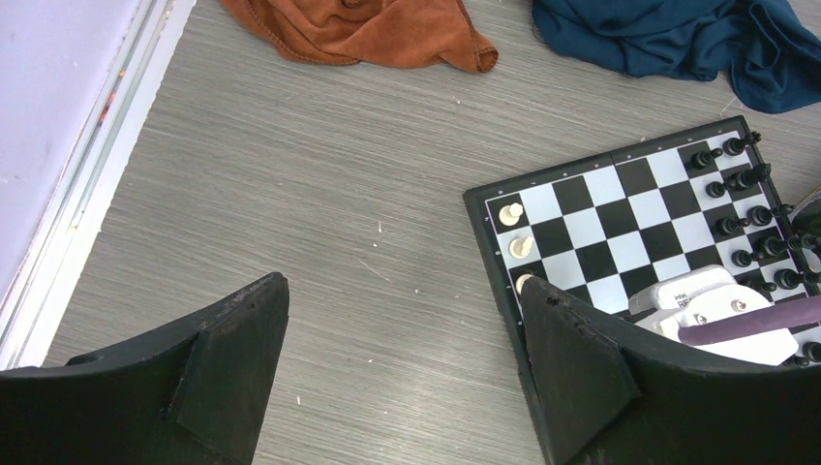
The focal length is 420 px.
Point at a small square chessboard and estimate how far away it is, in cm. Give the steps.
Position in the image: (620, 217)
Opposite edges: (488, 272), (777, 193)
Apparent size = √((777 - 488)² + (272 - 193)²) = 300 px
True size ≈ 28.4 cm
Depth = focal length × true size / apparent size = 420 × 28.4 / 300 = 39.8 cm
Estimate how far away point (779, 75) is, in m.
0.411
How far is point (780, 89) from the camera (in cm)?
40.4
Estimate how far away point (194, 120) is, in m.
0.395
